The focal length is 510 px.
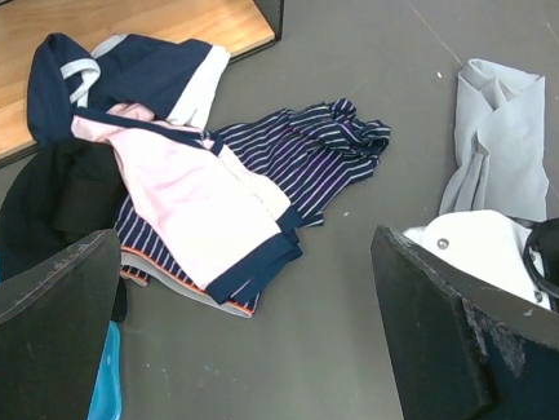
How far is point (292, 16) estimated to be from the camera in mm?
469

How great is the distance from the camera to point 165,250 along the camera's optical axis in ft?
1.17

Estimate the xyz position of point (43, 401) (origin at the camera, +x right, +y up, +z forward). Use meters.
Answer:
(-0.045, -0.036, 0.095)

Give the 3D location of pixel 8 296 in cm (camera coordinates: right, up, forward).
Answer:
(-5.1, -1.6, 9.1)

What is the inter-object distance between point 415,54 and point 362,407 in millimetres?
302

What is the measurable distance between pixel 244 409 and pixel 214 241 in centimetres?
11.7

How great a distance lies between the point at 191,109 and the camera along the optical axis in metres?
0.41

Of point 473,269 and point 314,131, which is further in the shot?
point 314,131

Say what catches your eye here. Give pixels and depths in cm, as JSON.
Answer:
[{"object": "pink cloth", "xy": [189, 195], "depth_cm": 37.2}, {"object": "wooden shelf", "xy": [80, 9], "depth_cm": 44.7}, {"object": "navy striped garment", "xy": [318, 151], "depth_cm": 40.2}]

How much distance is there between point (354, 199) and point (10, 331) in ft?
1.14

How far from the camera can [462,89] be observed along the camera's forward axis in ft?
1.45

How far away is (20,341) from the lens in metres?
0.08

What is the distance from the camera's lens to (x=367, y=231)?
0.40 meters

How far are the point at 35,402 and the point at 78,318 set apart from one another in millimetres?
24

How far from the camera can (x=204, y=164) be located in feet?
1.26

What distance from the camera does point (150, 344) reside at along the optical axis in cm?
36.6

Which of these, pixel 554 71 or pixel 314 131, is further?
pixel 554 71

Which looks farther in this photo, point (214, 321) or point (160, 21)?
point (160, 21)
